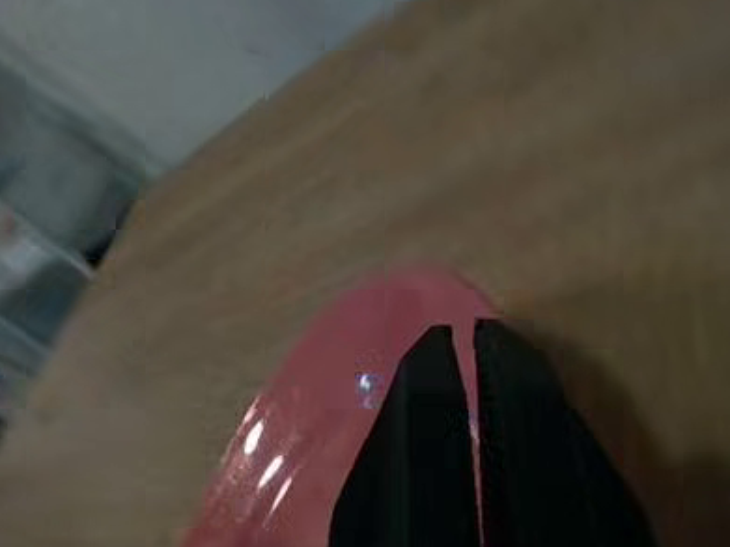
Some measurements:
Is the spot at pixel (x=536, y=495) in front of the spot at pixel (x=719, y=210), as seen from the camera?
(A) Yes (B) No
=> A
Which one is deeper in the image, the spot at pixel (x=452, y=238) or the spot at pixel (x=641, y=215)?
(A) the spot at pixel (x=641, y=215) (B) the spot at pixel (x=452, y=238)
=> B
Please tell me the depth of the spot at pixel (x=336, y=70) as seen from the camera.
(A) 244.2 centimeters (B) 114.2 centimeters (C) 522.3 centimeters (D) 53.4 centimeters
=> D
